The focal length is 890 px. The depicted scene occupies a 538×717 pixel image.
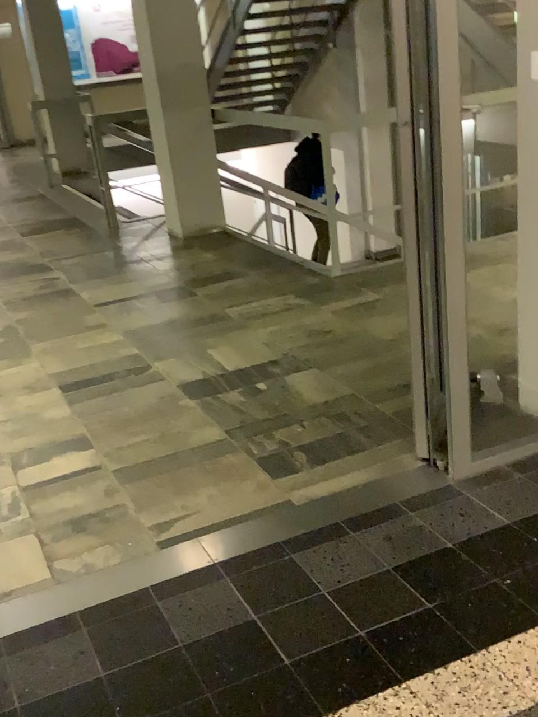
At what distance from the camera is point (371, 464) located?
2.93 meters

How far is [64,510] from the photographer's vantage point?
288 cm

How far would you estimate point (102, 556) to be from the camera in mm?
2600

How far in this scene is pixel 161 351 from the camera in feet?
14.0

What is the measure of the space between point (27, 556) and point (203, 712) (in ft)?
3.02

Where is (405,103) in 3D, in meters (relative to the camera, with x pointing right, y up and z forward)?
(0.38, 0.71, 2.50)

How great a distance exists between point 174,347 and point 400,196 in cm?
191

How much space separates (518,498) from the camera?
262cm

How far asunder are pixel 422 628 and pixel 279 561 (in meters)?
0.49

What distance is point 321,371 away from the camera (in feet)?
12.4

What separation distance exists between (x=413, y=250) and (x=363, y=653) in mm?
1221

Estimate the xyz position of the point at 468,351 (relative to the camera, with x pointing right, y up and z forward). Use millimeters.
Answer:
(754, 27, 3351)

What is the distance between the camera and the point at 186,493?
2.89m

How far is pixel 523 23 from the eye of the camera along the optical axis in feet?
8.70

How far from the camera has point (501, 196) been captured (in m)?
3.98

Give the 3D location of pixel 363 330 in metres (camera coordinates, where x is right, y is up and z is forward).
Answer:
(0.45, 0.13, 4.26)
